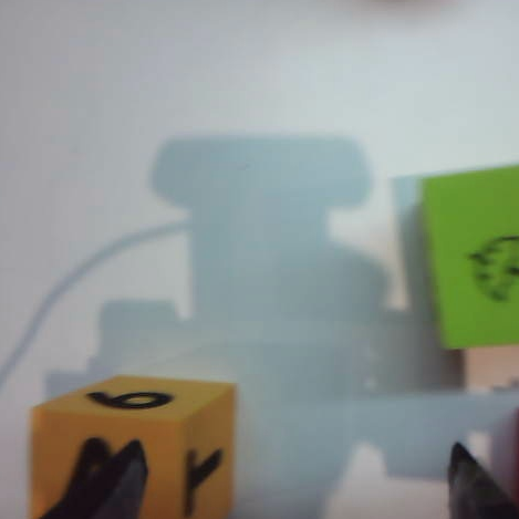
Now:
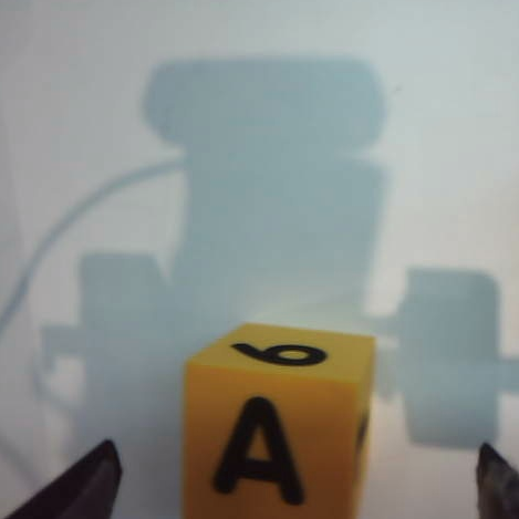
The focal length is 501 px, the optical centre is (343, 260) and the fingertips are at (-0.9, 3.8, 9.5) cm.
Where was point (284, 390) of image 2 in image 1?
[117, 430]
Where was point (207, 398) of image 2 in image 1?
[51, 440]
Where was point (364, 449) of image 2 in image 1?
[214, 485]
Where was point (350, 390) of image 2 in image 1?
[173, 429]
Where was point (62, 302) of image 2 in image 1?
out of view
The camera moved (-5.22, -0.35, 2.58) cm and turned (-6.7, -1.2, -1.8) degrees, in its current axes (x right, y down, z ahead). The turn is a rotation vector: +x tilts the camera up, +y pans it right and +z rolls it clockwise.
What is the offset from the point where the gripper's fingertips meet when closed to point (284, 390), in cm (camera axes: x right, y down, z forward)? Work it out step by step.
In image 1: (117, 430)
Lens distortion: small
Corrected for the turn = (117, 430) rotated by (6.7, 1.2, 1.8) degrees = (132, 359)
Disparity in x = 132 - 284 = -152 px
Pixels from centre = 132 - 343 = -211 px
Depth = (focal length * move right - pixels from centre * move ahead) / disparity = (501 * (-5.22) - (-211) * 2.58) / (-152) = (-2615.22 - (-544.38)) / (-152) = -2070.84 / (-152) = 13.6 cm
Right of the camera = (x - centre x) * depth / focal length = (284 - 343) * 13.6 / 501 = -1.6 cm
Down from the camera = (y - centre y) * depth / focal length = (390 - 260) * 13.6 / 501 = 3.5 cm
From the fingertips = (right, down, depth) - fingertips = (-1.6, 3.5, 13.6) - (-0.9, 3.8, 9.5) = (-0.7, -0.3, 4.1) cm
Would closing now pinch that exact spot? no
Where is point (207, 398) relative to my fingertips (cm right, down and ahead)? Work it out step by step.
In image 1: (51, 440)
Lens distortion: small
Corrected for the turn = (51, 440) rotated by (6.7, 1.2, 1.8) degrees = (70, 366)
Disparity in x = 70 - 207 = -137 px
Pixels from centre = 70 - 343 = -273 px
Depth = (focal length * move right - pixels from centre * move ahead) / disparity = (501 * (-5.22) - (-273) * 2.58) / (-137) = (-2615.22 - (-704.34)) / (-137) = -1910.88 / (-137) = 13.9 cm
Right of the camera = (x - centre x) * depth / focal length = (207 - 343) * 13.9 / 501 = -3.8 cm
Down from the camera = (y - centre y) * depth / focal length = (398 - 260) * 13.9 / 501 = 3.8 cm
From the fingertips = (right, down, depth) - fingertips = (-3.8, 3.8, 13.9) - (-0.9, 3.8, 9.5) = (-2.9, 0.0, 4.4) cm
Would closing now pinch that exact spot? no
